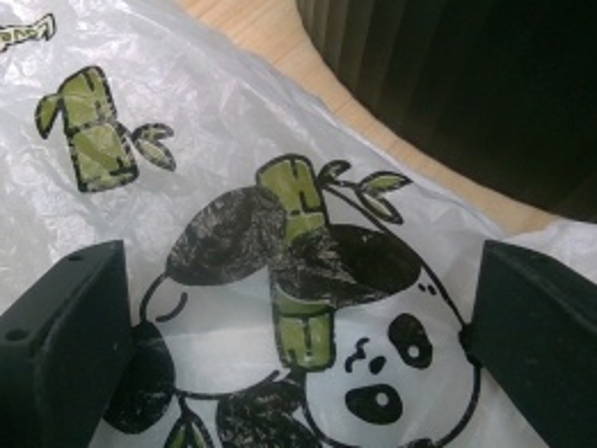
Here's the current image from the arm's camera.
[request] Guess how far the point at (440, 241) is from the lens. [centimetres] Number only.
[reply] 12.5
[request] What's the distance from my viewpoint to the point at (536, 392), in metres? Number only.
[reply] 0.079
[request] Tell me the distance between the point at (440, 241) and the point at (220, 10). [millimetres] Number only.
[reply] 105
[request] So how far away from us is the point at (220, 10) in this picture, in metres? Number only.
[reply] 0.166
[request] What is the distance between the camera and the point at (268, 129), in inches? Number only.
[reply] 5.4
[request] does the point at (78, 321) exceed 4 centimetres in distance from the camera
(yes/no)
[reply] Yes.
